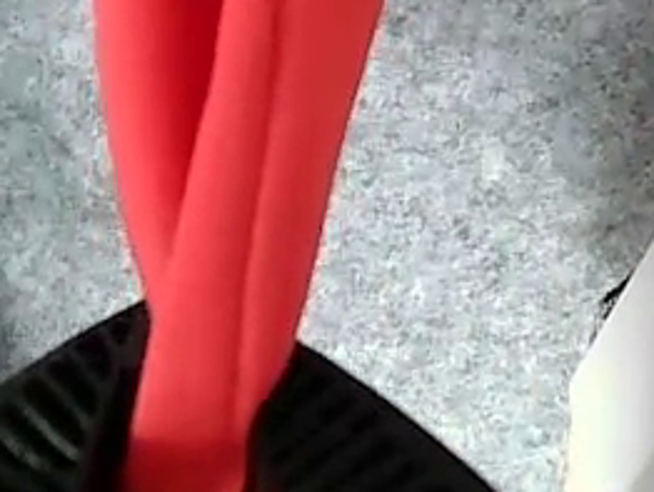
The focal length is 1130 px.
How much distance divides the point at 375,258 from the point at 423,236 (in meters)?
0.010

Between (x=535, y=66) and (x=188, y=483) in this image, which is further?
(x=535, y=66)

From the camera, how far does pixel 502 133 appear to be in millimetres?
208

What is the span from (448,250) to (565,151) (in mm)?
29

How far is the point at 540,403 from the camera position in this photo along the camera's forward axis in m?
0.233

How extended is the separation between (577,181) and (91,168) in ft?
0.304

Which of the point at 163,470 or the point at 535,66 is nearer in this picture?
the point at 163,470

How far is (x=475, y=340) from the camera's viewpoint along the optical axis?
0.228 meters

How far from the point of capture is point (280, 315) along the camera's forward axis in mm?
114

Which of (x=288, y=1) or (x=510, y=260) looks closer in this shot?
(x=288, y=1)

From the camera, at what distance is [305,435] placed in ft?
0.358

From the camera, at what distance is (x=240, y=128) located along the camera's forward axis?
0.104m

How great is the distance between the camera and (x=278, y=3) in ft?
0.328

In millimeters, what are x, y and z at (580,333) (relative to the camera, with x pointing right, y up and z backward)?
(48, -16, -225)

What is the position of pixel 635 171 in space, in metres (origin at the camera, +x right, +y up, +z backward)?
(0.055, 0.014, -0.208)

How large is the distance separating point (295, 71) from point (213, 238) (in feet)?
0.058

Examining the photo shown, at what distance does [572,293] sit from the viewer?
220mm

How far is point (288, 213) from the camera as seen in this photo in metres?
0.109

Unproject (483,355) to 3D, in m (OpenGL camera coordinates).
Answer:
(0.030, -0.021, -0.229)

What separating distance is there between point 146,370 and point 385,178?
0.355 ft

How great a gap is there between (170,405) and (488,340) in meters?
0.124
